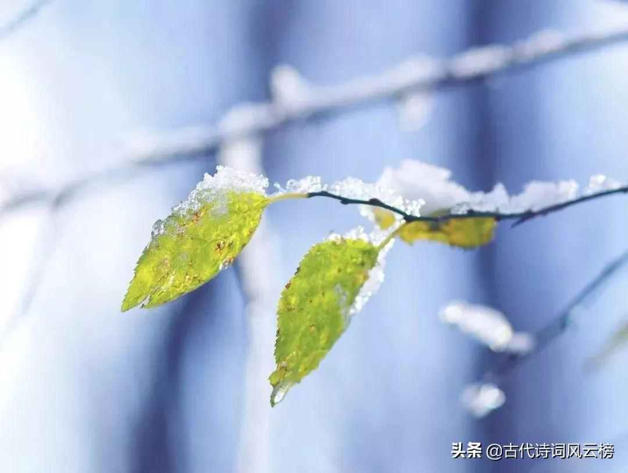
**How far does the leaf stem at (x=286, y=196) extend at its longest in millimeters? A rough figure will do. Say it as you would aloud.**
eleven millimetres

